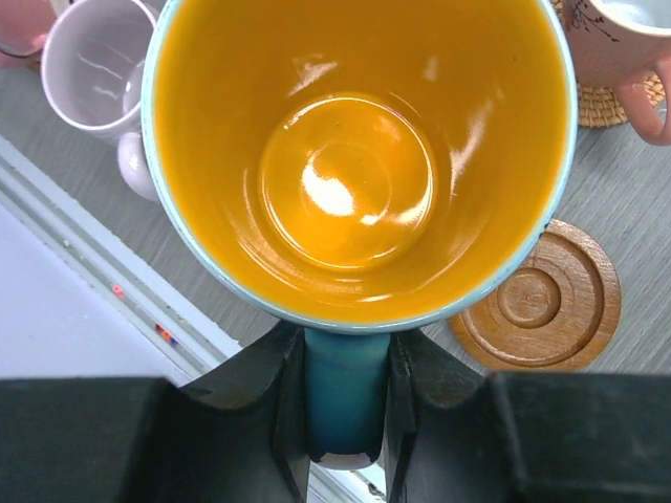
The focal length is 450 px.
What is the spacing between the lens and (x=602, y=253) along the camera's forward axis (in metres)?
0.28

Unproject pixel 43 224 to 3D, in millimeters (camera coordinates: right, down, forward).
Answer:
(-292, -27, 464)

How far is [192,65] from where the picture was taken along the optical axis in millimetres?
94

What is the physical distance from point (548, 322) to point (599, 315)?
0.100ft

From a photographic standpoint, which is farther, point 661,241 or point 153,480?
point 661,241

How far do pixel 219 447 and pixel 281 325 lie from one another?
67 mm

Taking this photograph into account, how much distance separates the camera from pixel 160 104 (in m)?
0.09

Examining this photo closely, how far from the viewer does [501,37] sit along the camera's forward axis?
0.09 metres

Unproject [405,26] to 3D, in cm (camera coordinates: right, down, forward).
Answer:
(1.7, -5.3, 10.7)

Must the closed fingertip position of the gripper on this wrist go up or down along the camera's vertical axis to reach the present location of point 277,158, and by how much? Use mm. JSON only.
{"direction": "up", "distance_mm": 46}

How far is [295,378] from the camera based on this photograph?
0.319 ft

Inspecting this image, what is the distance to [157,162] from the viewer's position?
0.279ft

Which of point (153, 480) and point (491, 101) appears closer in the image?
point (153, 480)

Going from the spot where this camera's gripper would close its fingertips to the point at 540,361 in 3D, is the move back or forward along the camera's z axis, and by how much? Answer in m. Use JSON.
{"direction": "forward", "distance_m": 0.141}

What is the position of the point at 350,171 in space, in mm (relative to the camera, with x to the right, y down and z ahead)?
(5, -24, 137)

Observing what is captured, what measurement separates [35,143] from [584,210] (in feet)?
1.57

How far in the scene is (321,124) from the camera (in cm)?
13.6

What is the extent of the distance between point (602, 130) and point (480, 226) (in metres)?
0.24

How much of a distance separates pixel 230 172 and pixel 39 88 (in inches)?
16.94

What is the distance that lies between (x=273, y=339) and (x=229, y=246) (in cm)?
2.5

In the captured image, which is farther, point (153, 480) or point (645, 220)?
point (645, 220)

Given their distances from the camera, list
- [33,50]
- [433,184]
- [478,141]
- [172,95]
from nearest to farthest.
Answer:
[172,95]
[478,141]
[433,184]
[33,50]

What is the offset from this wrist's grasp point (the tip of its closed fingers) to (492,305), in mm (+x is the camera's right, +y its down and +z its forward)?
(102, 17, 151)

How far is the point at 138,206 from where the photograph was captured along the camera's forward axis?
402 millimetres

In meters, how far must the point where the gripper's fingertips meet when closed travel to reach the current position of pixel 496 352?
0.19

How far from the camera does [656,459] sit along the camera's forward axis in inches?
1.14

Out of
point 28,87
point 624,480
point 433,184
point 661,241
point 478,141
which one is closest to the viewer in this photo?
point 624,480
